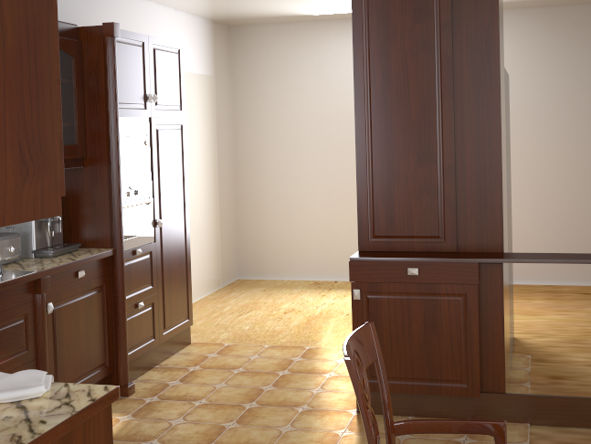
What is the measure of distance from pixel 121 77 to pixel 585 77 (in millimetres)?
4203

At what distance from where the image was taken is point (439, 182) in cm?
399

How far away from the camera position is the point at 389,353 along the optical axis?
13.1 ft

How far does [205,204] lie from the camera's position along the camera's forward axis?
23.6 ft

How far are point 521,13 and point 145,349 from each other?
4.37m

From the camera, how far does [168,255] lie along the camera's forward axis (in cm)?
519

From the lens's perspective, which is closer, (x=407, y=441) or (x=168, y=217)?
(x=407, y=441)

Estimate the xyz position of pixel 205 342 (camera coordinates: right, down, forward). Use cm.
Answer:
(-61, 82, 565)

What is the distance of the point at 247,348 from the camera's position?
213 inches

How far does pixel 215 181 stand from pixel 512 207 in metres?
2.70

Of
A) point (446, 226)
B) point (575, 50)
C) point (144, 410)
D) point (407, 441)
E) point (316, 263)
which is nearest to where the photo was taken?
point (407, 441)

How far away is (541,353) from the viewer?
506 cm

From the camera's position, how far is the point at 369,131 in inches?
160

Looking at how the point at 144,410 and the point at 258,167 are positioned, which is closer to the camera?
the point at 144,410

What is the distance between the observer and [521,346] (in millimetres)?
5219

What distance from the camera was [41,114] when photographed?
5.77 ft

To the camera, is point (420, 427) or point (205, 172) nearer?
point (420, 427)

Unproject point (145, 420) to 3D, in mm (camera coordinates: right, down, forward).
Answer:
(-744, 986, 4161)

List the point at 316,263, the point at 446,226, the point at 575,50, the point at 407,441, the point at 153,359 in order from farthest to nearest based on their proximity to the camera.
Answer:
the point at 316,263, the point at 575,50, the point at 153,359, the point at 446,226, the point at 407,441

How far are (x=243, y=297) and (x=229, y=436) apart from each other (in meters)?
3.21

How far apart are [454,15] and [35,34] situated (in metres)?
2.60

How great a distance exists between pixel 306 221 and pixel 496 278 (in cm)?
398

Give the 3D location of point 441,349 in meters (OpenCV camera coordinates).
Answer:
(0.70, 0.61, 3.91)
